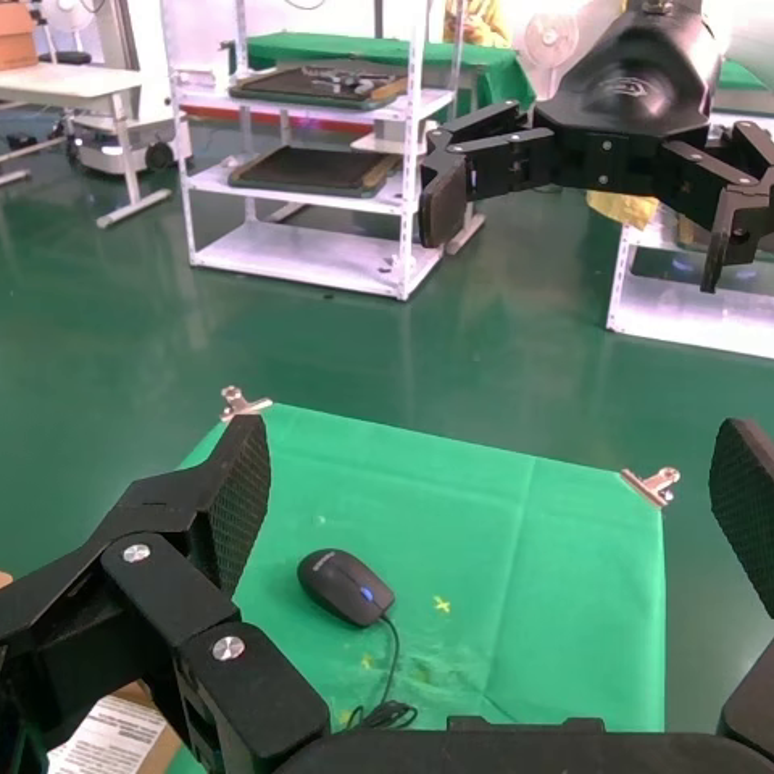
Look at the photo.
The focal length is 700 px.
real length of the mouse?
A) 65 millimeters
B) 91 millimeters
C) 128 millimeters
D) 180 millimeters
B
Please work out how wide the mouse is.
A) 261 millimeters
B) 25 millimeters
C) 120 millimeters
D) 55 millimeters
D
